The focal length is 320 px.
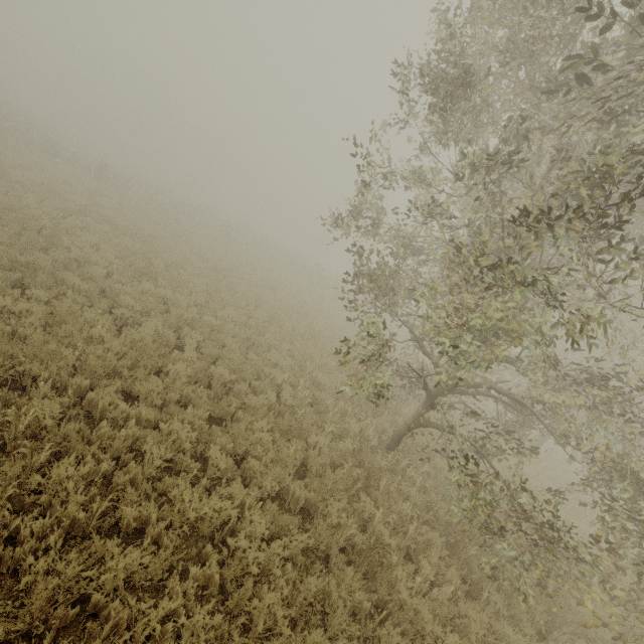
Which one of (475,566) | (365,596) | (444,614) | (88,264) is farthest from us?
(88,264)

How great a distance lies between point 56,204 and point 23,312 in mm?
10543

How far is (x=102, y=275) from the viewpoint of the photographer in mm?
9758

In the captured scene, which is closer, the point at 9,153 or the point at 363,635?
the point at 363,635

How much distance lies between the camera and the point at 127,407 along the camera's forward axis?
18.7 feet

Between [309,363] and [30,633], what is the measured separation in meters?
8.64

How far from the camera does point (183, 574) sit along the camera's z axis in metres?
4.07

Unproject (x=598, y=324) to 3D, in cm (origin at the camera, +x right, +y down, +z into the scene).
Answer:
(283, 3, 330)

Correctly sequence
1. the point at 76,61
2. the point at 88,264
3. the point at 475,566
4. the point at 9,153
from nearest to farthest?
the point at 475,566 < the point at 88,264 < the point at 9,153 < the point at 76,61

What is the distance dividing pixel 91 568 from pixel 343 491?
14.2 ft

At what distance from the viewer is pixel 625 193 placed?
3.25m

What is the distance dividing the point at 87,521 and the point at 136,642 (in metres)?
1.44

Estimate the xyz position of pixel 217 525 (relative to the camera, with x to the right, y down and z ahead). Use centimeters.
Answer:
(-152, 297, 470)

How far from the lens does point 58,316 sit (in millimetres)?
6594

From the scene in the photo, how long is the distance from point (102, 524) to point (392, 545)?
4.66 meters

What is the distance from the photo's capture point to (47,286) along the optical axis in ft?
26.5

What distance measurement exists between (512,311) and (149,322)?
7882mm

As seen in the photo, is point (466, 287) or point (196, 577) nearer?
point (196, 577)

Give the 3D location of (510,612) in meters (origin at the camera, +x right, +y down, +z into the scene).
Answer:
(3.33, 5.13, 5.69)

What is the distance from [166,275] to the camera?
475 inches

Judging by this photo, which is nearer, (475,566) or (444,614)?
(444,614)
